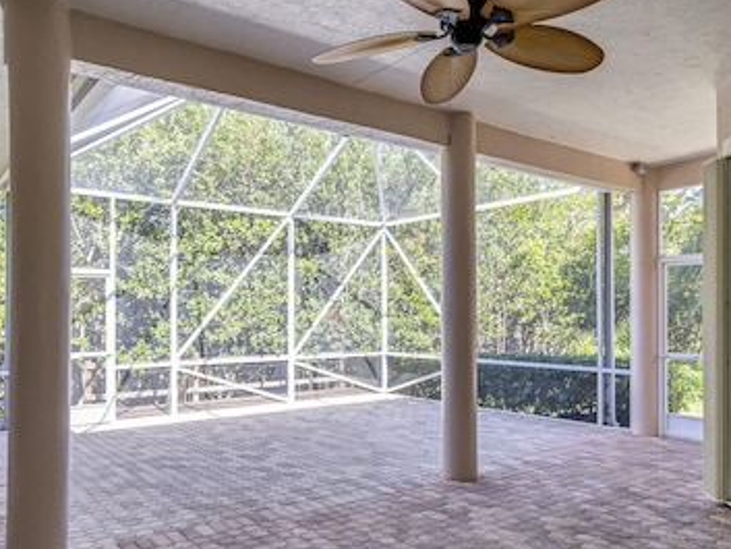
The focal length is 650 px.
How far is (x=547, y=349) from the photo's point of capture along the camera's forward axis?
8.43 m

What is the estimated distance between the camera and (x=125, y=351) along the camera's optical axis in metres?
7.77

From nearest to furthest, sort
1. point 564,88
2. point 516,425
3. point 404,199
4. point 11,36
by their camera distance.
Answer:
point 11,36 → point 564,88 → point 516,425 → point 404,199

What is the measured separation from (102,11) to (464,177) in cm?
282

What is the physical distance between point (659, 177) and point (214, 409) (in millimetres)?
5988

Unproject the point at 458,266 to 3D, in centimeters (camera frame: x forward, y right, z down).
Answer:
(506, 72, -6)

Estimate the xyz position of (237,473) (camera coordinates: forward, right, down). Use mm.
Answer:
(5257, -1059, 1642)

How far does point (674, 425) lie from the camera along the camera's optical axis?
22.1ft

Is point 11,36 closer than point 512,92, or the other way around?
point 11,36

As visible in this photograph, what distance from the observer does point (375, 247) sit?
10.3 m

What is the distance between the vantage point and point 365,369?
10083 millimetres

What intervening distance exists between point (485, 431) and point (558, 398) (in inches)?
63.2

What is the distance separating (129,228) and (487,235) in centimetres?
484

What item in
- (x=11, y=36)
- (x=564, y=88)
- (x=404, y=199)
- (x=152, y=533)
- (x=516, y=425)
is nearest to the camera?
(x=11, y=36)

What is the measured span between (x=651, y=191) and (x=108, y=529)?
19.7 ft

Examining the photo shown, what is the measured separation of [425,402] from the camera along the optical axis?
30.0ft

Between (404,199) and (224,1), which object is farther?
(404,199)

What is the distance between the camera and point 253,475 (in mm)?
5182

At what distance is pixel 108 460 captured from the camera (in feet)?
18.7

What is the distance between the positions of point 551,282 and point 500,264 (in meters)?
0.91

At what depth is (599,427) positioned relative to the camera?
7.23 metres

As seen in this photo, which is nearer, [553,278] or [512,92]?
[512,92]

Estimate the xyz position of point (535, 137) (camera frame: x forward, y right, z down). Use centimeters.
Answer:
(584, 150, -120)
